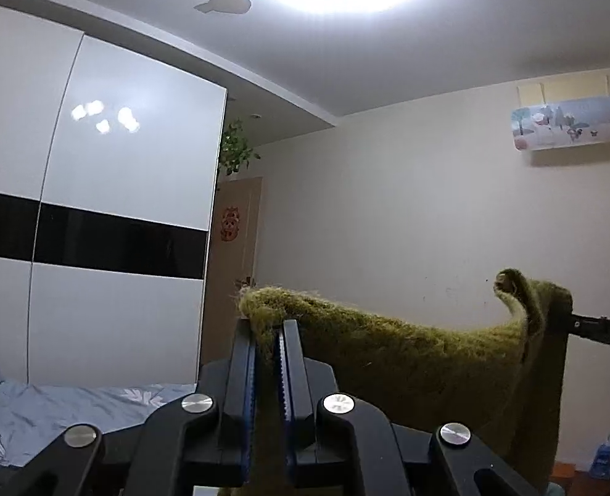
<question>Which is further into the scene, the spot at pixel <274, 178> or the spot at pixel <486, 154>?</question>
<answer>The spot at pixel <274, 178></answer>
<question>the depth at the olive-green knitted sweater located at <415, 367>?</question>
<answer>13cm</answer>
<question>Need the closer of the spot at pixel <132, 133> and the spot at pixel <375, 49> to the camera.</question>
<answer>The spot at pixel <132, 133></answer>
